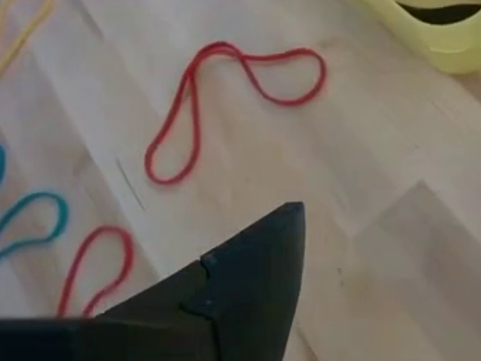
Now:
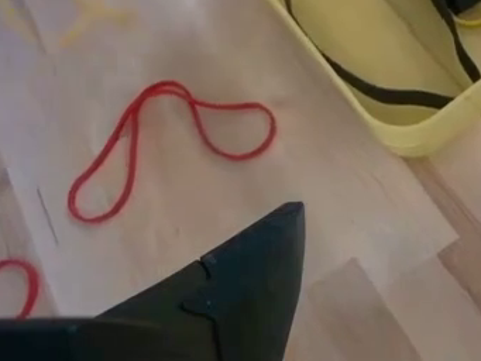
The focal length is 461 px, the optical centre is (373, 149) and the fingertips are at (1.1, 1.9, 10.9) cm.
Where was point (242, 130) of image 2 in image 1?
[294, 76]
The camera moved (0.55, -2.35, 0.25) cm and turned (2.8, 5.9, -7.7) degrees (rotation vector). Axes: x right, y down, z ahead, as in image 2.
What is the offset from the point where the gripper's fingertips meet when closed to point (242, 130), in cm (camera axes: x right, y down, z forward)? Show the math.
In image 1: (294, 76)
Lens distortion: small
Corrected for the turn = (294, 76) rotated by (-2.8, -5.9, 7.7) degrees = (254, 84)
Shift in y = 84 - 130 = -46 px
Pixels from centre = 84 - 149 = -65 px
Depth = (focal length × move down - pixels from centre × move ahead) / shift = (461 × (-2.35) - (-65) × 0.25) / (-46) = (-1083.35 - (-16.25)) / (-46) = -1067.1 / (-46) = 23.2 cm
Right of the camera = (x - centre x) × depth / focal length = (242 - 373) × 23.2 / 461 = -6.6 cm
Down from the camera = (y - centre y) × depth / focal length = (130 - 149) × 23.2 / 461 = -1.0 cm
Offset = (right, down, depth) - fingertips = (-6.6, -1.0, 23.2) - (1.1, 1.9, 10.9) = (-7.7, -2.9, 12.3) cm
Between the fingers? no
